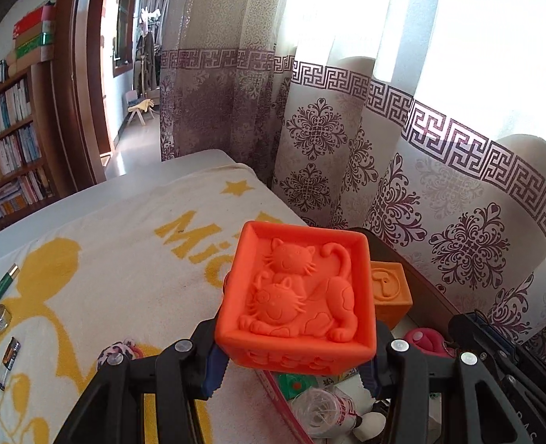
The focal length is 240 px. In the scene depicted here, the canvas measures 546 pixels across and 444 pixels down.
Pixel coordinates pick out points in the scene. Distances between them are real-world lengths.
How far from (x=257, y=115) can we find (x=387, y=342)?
1.817ft

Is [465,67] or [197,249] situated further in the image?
[197,249]

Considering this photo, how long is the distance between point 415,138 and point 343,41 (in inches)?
10.73

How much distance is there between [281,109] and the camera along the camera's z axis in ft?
2.063

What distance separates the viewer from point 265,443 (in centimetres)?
13.5

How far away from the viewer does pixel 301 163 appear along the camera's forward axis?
1.786ft

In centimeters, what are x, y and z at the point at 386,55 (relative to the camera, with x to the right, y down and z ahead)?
(15.7, -24.7, 26.3)

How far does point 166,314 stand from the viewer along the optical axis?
0.752 feet

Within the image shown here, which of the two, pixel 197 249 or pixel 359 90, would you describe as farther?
pixel 359 90

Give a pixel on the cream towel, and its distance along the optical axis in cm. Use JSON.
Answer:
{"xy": [111, 274], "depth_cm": 26.3}

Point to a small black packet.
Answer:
(8, 359)

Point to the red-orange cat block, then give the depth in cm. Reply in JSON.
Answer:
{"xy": [298, 293], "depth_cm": 7.9}

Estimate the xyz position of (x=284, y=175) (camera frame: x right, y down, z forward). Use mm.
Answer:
(27, -114, 584)

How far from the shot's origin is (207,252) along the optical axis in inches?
11.94

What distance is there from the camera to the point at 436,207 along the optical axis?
230mm

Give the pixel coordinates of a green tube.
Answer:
(1,290)

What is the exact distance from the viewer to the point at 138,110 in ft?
8.824

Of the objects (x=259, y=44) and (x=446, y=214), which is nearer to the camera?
(x=446, y=214)

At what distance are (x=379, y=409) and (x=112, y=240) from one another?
0.393 meters

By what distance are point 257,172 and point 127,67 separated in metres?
3.590

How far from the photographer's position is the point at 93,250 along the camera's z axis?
290 mm
